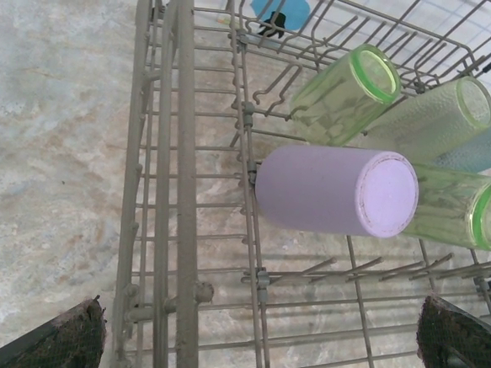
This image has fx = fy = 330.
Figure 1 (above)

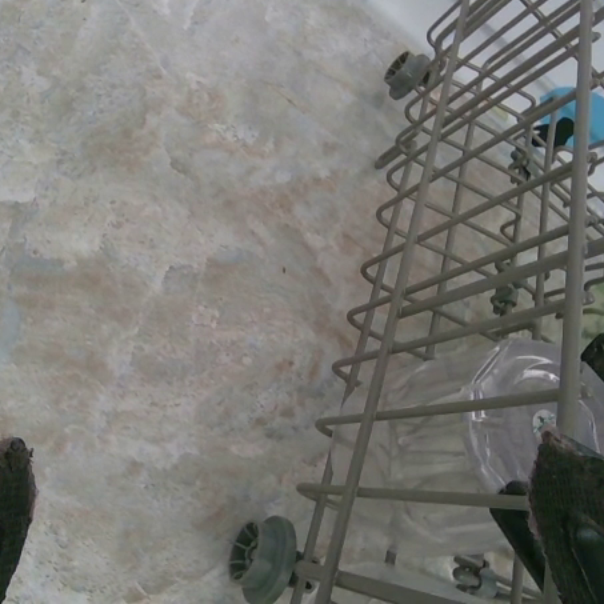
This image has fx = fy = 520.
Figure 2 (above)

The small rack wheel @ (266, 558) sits 0.14 meters from the gripper's fingertips.
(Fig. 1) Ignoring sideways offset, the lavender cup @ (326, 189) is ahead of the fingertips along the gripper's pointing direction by 0.15 meters.
